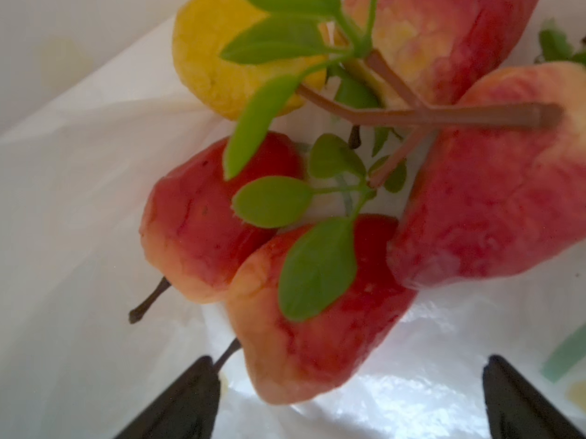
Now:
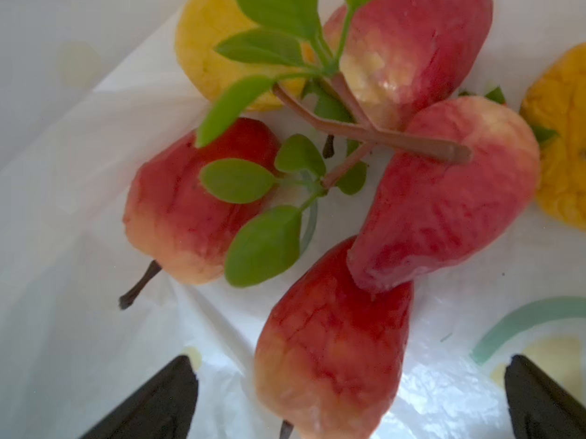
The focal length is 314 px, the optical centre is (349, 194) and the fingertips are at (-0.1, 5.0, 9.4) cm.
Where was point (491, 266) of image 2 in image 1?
[560, 265]
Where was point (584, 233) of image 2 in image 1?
out of view
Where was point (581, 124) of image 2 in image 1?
out of view
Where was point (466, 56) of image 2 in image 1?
[517, 16]
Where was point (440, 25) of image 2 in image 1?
out of view
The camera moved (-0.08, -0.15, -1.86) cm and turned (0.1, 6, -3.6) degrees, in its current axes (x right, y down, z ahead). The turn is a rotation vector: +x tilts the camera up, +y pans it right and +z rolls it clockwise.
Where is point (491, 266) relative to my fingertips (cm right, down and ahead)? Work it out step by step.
Same point in image 1: (560, 265)
Lens distortion: small
Corrected for the turn = (560, 265) rotated by (-0.1, -6, 3.6) degrees = (511, 273)
Parallax in x = 511 - 491 = 20 px
Pixels from centre = 511 - 349 = 162 px
Depth = (focal length × move right - pixels from centre × move ahead) / parallax = (314 × (-0.08) - 162 × (-1.86)) / 20 = (-25.12 - (-301.32)) / 20 = 276.2 / 20 = 13.8 cm
Right of the camera ≈ 6.2 cm
Down from the camera ≈ 3.0 cm
From the fingertips = (right, down, depth) - fingertips = (6.2, 3.0, 13.8) - (-0.1, 5.0, 9.4) = (6.3, -2.0, 4.4) cm
Would the fingertips close on that exact spot? no
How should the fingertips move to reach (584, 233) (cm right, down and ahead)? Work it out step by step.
Same point in image 1: out of view, so can't triangulate
Estimated depth ≈ 12.9 cm
Right of the camera = (x - centre x) × depth / focal length = (584 - 349) × 12.9 / 314 = 9.7 cm
Down from the camera = (y - centre y) × depth / focal length = (233 - 194) × 12.9 / 314 = 1.6 cm
From the fingertips = (right, down, depth) - fingertips = (9.7, 1.6, 12.9) - (-0.1, 5.0, 9.4) = (9.8, -3.4, 3.5) cm
Would the fingertips close on that exact spot? no
